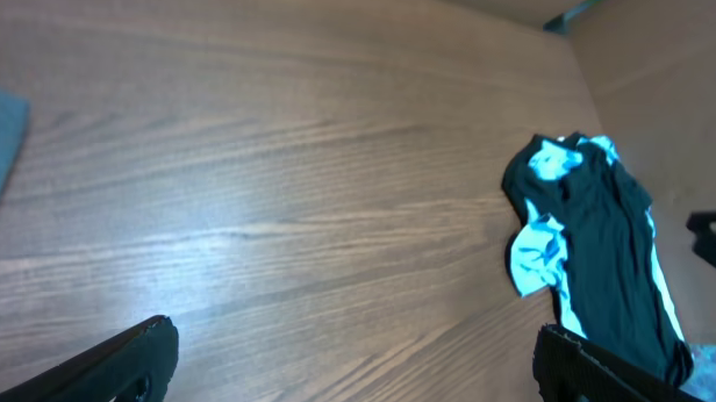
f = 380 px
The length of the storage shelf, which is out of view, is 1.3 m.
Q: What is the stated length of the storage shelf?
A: The stated length of the storage shelf is 1.3 m.
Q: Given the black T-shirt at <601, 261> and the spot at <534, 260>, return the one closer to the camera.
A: the spot at <534, 260>
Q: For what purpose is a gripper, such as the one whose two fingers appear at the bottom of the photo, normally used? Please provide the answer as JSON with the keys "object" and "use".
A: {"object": "gripper", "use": "grasping and holding objects"}
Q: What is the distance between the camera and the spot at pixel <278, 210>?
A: The spot at pixel <278, 210> sits about 407 millimetres away.
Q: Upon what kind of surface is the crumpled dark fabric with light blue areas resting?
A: On a brown, wood-grained surface.
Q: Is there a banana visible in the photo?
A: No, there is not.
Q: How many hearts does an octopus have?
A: Three hearts.
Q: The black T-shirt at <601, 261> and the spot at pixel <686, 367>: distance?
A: About 309 millimetres apart.
